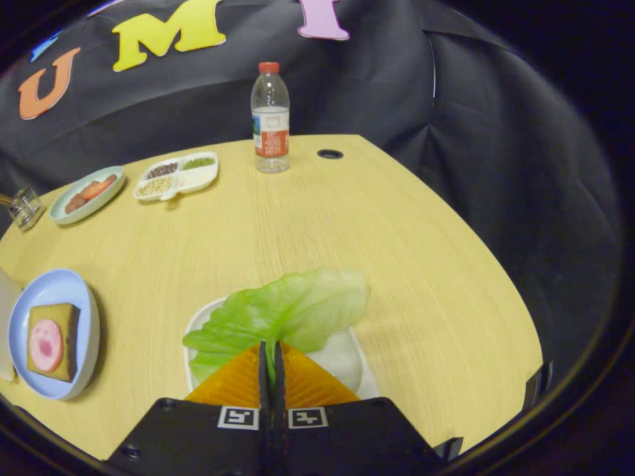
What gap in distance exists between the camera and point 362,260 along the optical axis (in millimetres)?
263

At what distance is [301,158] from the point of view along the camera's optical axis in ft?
1.53

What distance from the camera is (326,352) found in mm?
170

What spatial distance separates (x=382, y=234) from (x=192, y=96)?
26.35 inches

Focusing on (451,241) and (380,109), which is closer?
(451,241)

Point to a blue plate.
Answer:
[53, 291]

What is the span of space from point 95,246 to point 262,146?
13.42 inches

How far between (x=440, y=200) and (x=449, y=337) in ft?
0.99

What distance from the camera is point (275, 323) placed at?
0.513 ft

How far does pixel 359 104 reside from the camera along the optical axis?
656 mm

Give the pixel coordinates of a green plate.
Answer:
(89, 194)

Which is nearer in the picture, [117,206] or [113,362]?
[113,362]

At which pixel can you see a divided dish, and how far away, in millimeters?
(175, 176), 361 millimeters

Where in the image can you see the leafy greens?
(287, 308)

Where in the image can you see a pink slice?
(46, 345)

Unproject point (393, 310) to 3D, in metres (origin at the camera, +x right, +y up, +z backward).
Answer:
(0.078, -0.081, -0.214)

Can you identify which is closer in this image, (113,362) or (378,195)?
(113,362)

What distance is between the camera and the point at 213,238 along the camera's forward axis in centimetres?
27.2

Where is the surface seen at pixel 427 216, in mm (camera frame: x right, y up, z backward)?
(182, 41, -349)

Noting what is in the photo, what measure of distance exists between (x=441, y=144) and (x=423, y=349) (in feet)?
2.63

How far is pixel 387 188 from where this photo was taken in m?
0.40

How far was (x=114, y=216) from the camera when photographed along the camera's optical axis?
287 mm

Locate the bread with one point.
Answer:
(60, 320)
